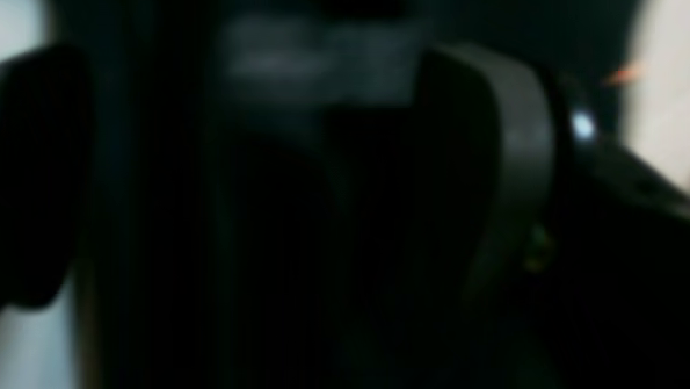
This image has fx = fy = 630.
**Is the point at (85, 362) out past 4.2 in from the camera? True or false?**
True.

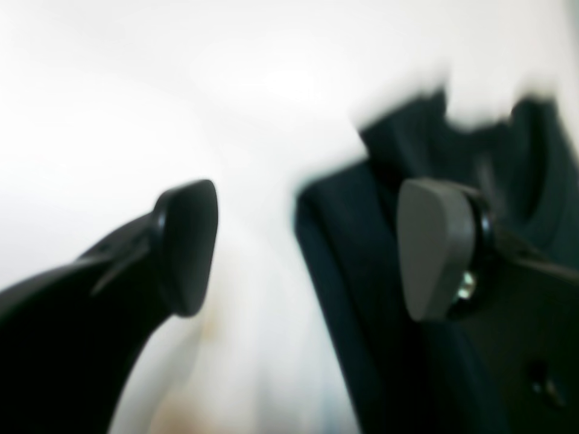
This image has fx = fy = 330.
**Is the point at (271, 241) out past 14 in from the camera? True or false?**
False.

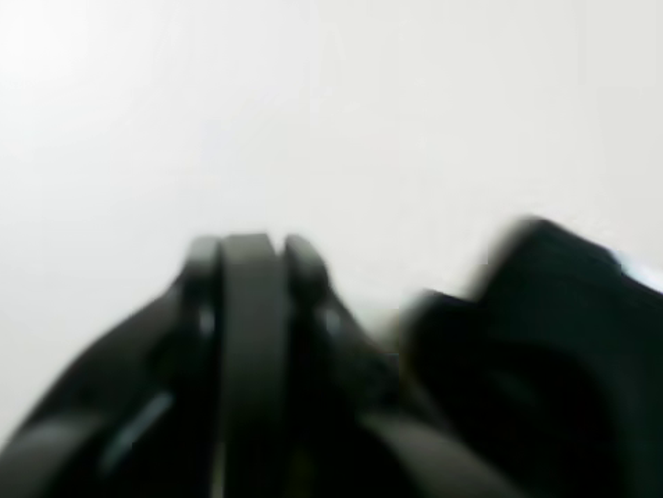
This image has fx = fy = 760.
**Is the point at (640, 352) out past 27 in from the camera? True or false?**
False.

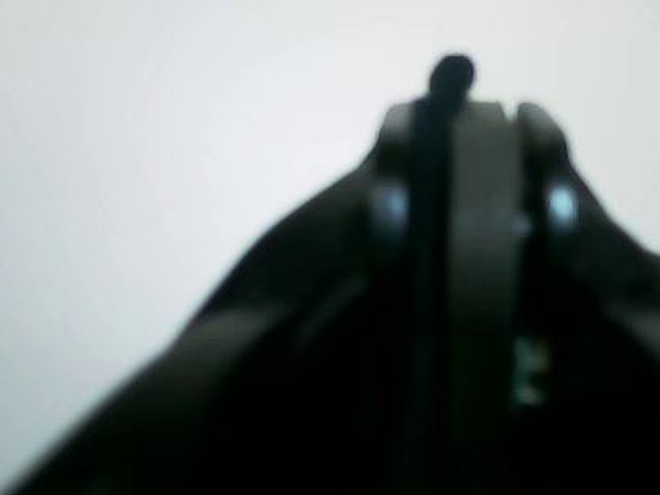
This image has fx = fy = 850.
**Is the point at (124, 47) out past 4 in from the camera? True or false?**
True.

